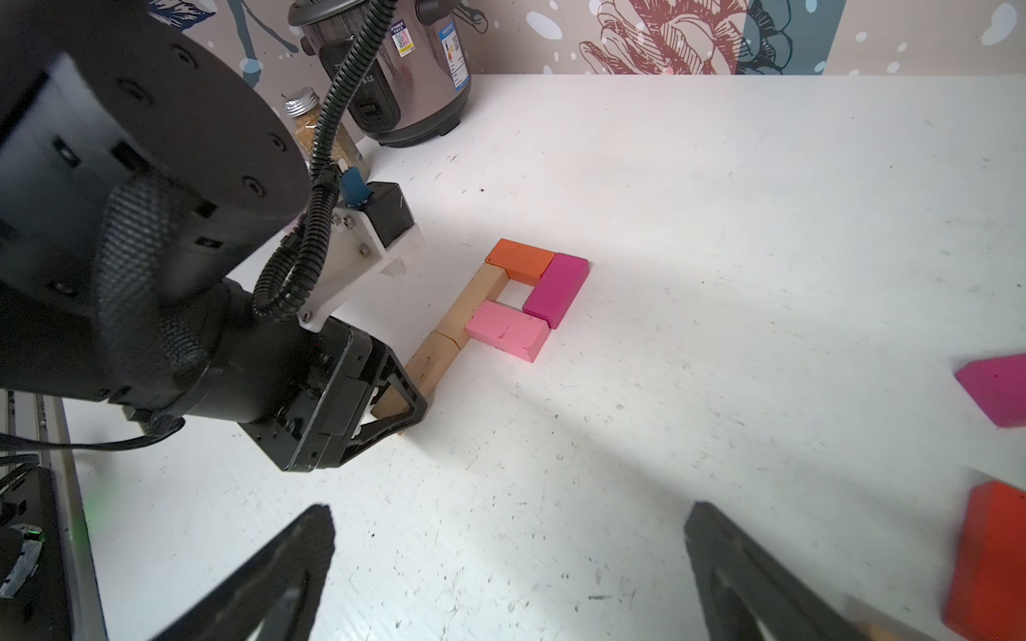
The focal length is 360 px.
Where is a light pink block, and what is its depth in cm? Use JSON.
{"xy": [500, 326], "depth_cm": 27.8}
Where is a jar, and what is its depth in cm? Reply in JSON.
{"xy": [301, 103], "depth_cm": 43.2}
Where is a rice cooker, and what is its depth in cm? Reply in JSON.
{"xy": [407, 103], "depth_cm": 47.4}
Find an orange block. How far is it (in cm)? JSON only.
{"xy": [525, 261], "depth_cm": 31.1}
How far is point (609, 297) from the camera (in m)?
0.28
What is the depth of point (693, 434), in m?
0.21
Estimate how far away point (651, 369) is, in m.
0.24
